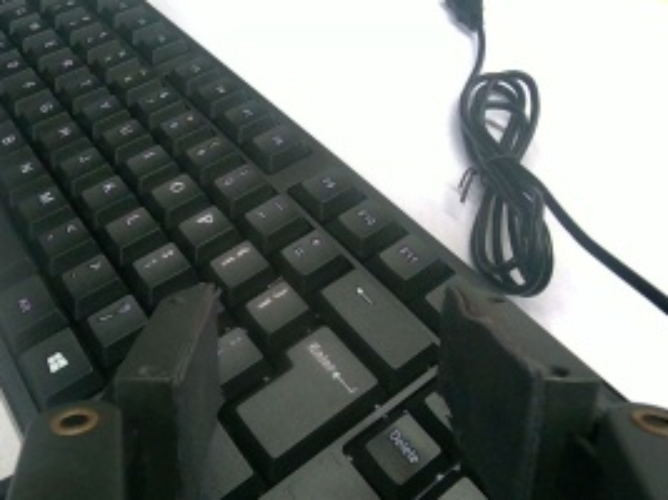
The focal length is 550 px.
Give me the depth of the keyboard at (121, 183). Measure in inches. 7.2 in
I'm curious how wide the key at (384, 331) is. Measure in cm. 1.8 cm
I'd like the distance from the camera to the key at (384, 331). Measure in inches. 5.7 in
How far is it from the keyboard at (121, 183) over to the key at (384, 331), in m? 0.101 m
